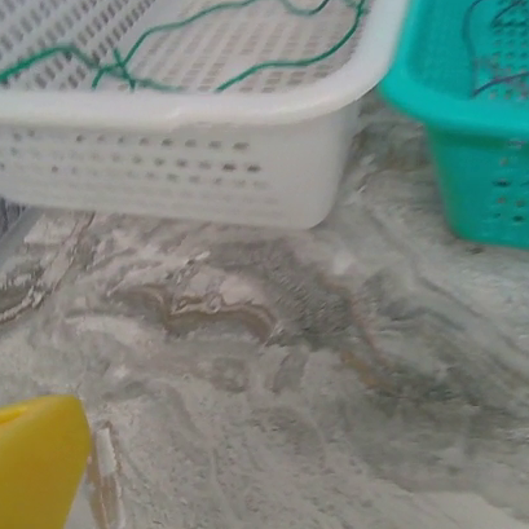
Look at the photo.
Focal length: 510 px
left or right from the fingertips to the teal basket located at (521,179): right
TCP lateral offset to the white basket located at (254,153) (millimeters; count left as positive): 31
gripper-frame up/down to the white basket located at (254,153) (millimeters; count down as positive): -19
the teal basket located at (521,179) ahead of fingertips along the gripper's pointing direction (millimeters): 112
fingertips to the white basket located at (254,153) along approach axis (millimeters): 110
